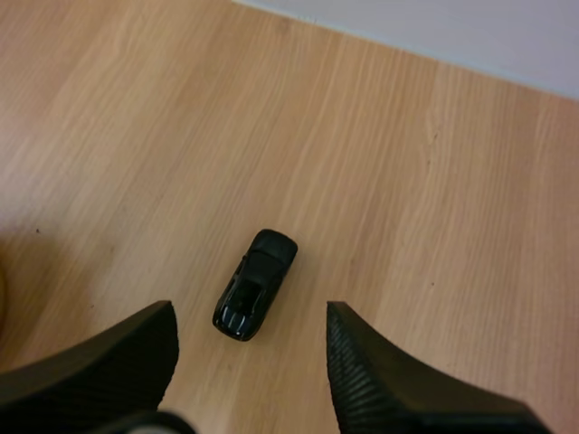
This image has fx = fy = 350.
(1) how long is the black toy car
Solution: 0.065 m.
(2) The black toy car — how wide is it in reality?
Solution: 0.026 m.
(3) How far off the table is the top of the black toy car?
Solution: 0.020 m.
